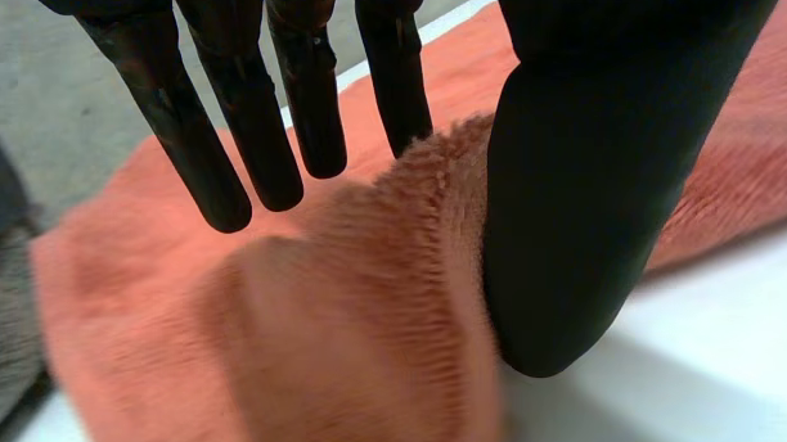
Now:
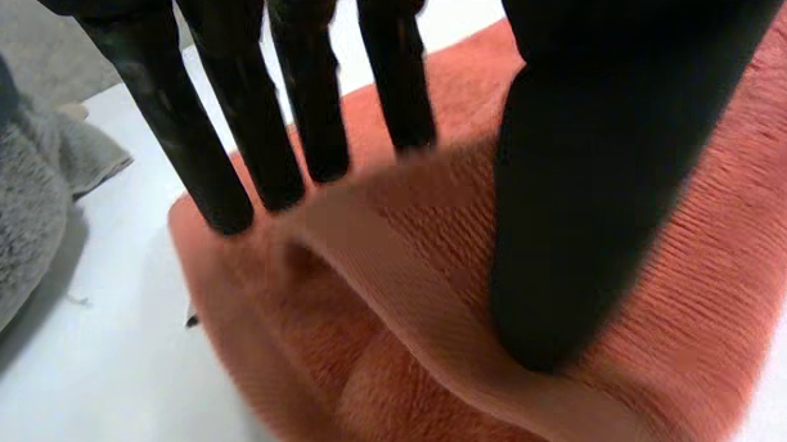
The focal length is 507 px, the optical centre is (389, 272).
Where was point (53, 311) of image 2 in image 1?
[46, 408]
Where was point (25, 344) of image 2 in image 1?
out of view
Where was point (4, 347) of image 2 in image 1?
out of view
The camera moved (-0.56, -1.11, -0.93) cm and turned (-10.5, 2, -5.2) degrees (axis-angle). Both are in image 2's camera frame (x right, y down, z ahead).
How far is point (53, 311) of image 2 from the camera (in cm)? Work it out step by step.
Same point in image 1: (46, 408)
Lens distortion: small
With the camera's turn undone = (46, 408) rotated by (10.5, -2, 5.2) degrees = (22, 282)
Disparity in x = 22 - 53 = -31 px
Pixels from centre = 22 - 389 = -367 px
Depth = (focal length * move right - pixels from centre * move ahead) / disparity = (507 * (-0.56) - (-367) * (-0.93)) / (-31) = (-283.92 - 341.31) / (-31) = -625.23 / (-31) = 20.2 cm
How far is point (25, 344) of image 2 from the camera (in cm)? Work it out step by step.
Same point in image 1: out of view, so can't triangulate
Depth by eye ≈ 19.0 cm
